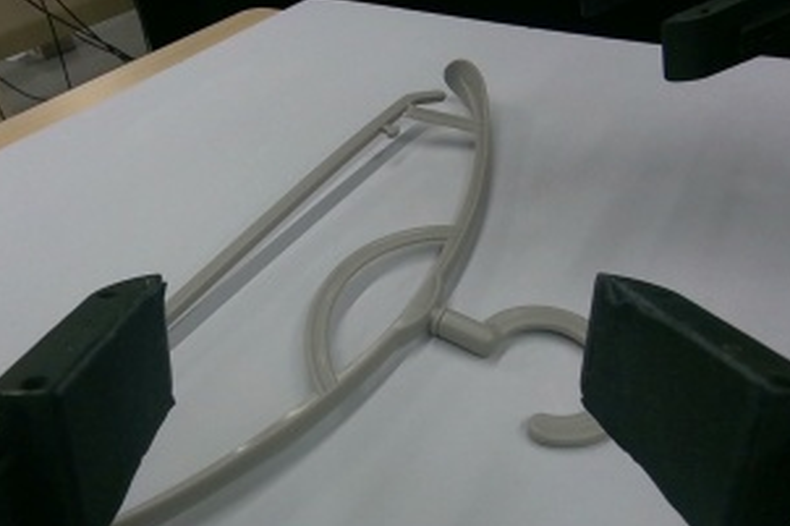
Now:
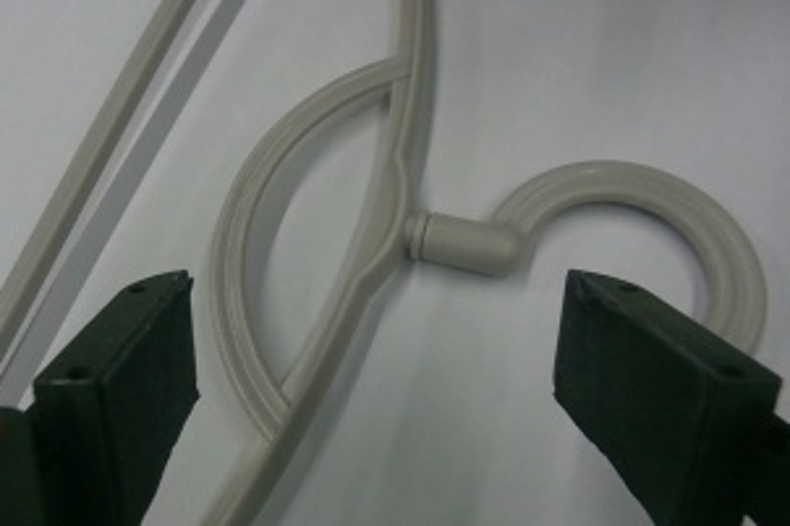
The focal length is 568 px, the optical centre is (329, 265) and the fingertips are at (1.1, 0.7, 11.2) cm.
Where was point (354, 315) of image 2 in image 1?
[387, 350]
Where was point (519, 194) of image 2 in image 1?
[505, 313]
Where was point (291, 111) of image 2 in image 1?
[381, 238]
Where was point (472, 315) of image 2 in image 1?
[461, 375]
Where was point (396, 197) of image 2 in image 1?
[431, 296]
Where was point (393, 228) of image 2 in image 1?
[425, 310]
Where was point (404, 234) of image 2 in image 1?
[430, 315]
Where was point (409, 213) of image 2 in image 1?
[436, 305]
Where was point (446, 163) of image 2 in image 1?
[467, 293]
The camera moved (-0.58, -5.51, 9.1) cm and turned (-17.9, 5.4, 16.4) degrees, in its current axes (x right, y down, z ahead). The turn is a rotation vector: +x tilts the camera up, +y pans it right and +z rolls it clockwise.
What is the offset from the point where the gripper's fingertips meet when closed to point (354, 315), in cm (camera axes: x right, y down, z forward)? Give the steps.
Match in image 1: (387, 350)
Lens distortion: small
With the camera's turn undone = (387, 350) rotated by (17.9, -5.4, -16.4) degrees = (330, 161)
Disparity in y = 161 − 315 = -154 px
Pixels from centre = 161 − 265 = -104 px
Depth = (focal length × move down − pixels from centre × move ahead) / disparity = (568 × (-5.51) − (-104) × 9.1) / (-154) = (-3129.68 − (-946.4)) / (-154) = -2183.28 / (-154) = 14.2 cm
Right of the camera = (x − centre x) × depth / focal length = (354 − 329) × 14.2 / 568 = 0.6 cm
Down from the camera = (y − centre y) × depth / focal length = (315 − 265) × 14.2 / 568 = 1.2 cm
Offset = (right, down, depth) − fingertips = (0.6, 1.2, 14.2) − (1.1, 0.7, 11.2) = (-0.5, 0.5, 3.0) cm
If I closed now, would that point be between the fingertips? no
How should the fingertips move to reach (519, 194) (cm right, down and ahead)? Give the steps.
Match in image 1: (505, 313)
Lens distortion: small
With the camera's turn undone = (505, 313) rotated by (17.9, -5.4, -16.4) degrees = (434, 91)
Disparity in y = 91 − 194 = -103 px
Pixels from centre = 91 − 265 = -174 px
Depth = (focal length × move down − pixels from centre × move ahead) / disparity = (568 × (-5.51) − (-174) × 9.1) / (-103) = (-3129.68 − (-1583.4)) / (-103) = -1546.28 / (-103) = 15.0 cm
Right of the camera = (x − centre x) × depth / focal length = (519 − 329) × 15.0 / 568 = 5.0 cm
Down from the camera = (y − centre y) × depth / focal length = (194 − 265) × 15.0 / 568 = -1.9 cm
Offset = (right, down, depth) − fingertips = (5.0, -1.9, 15.0) − (1.1, 0.7, 11.2) = (3.9, -2.6, 3.8) cm
If I closed now, would that point be between the fingertips? no
